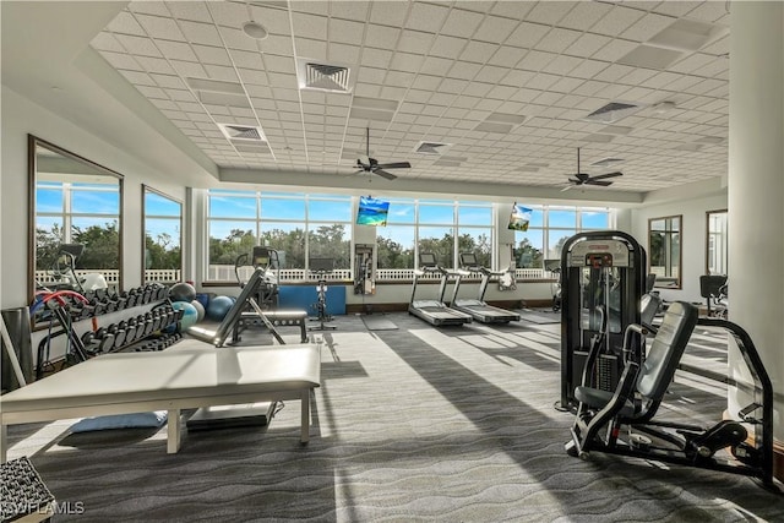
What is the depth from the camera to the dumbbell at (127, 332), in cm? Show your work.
Opposite edges: (126, 322), (126, 344)
Actual span parallel to the image plane ~ 29.4 cm
Span in the image = 344 - 322 = 22 px
Focal length ~ 360 px
Depth = focal length * actual span / span in the image = 360 * 29.4 / 22 = 481.1 cm
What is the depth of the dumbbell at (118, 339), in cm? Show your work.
Opposite edges: (117, 326), (115, 349)
Actual span parallel to the image plane ~ 28.8 cm
Span in the image = sqrt((117 - 115)**2 + (349 - 326)**2) = 23 px
Depth = focal length * actual span / span in the image = 360 * 28.8 / 23 = 450.8 cm
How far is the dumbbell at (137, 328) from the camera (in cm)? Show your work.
Opposite edges: (137, 316), (135, 342)
Actual span parallel to the image plane ~ 34.4 cm
Span in the image = sqrt((137 - 135)**2 + (342 - 316)**2) = 26 px
Depth = focal length * actual span / span in the image = 360 * 34.4 / 26 = 476.3 cm
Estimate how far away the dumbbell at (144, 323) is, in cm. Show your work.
Opposite edges: (146, 312), (144, 337)
Actual span parallel to the image plane ~ 33.8 cm
Span in the image = sqrt((146 - 144)**2 + (337 - 312)**2) = 25 px
Depth = focal length * actual span / span in the image = 360 * 33.8 / 25 = 486.7 cm
